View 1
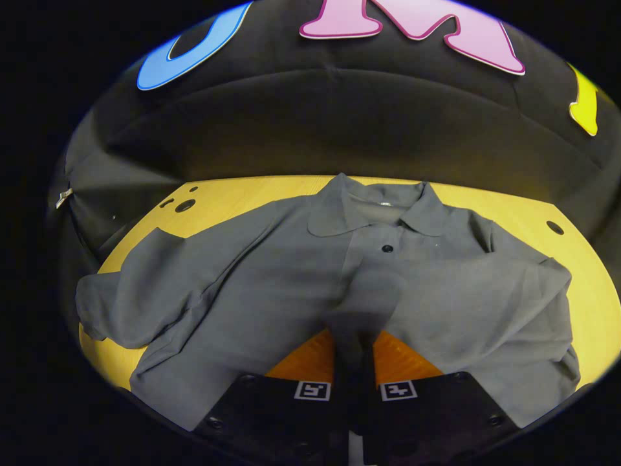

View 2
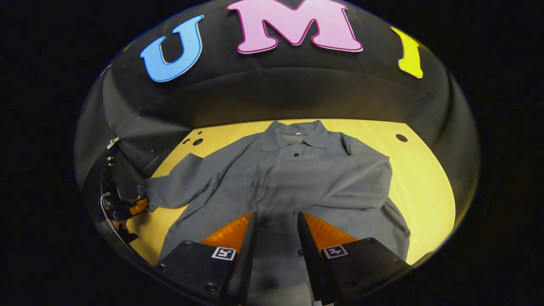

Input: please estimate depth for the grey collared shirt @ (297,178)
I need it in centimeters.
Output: approx. 30.0cm
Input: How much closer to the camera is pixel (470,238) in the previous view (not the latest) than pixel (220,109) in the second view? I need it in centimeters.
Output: 25.7cm
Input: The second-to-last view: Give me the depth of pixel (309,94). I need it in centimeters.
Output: approx. 26.1cm
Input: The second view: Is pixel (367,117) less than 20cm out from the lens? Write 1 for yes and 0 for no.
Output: 0
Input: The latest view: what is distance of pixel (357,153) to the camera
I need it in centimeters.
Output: approx. 31.0cm
